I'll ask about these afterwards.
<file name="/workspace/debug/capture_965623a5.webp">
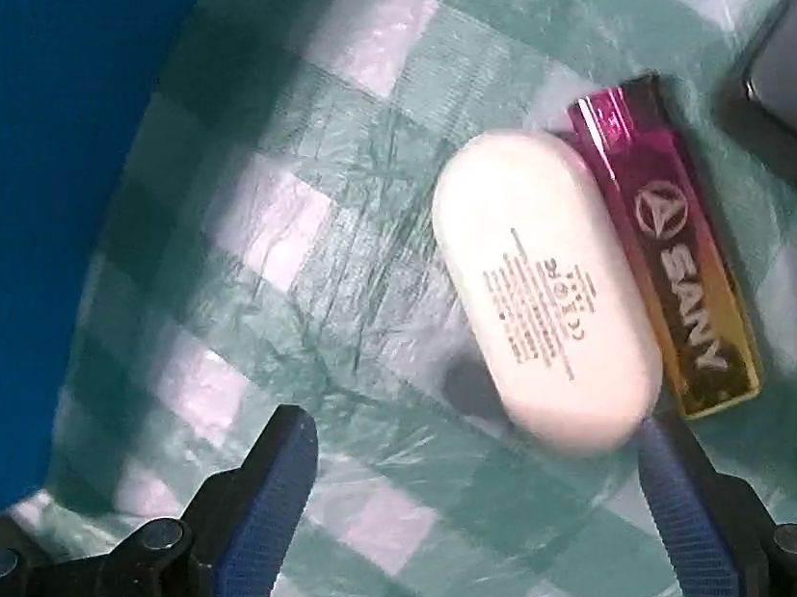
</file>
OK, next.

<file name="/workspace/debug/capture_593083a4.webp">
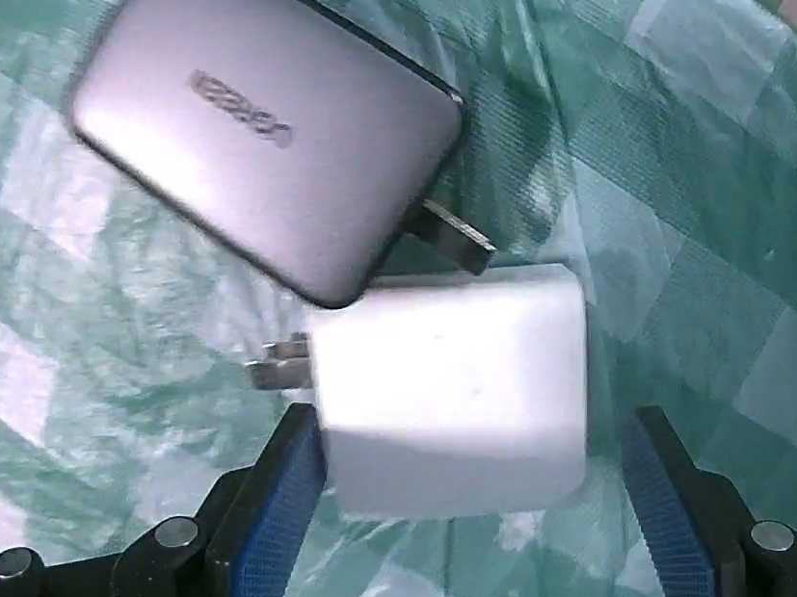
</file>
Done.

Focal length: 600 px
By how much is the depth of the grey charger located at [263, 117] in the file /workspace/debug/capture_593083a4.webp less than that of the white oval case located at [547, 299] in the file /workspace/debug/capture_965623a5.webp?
3.4 cm
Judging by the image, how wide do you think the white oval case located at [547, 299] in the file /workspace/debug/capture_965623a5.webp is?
3.5 cm
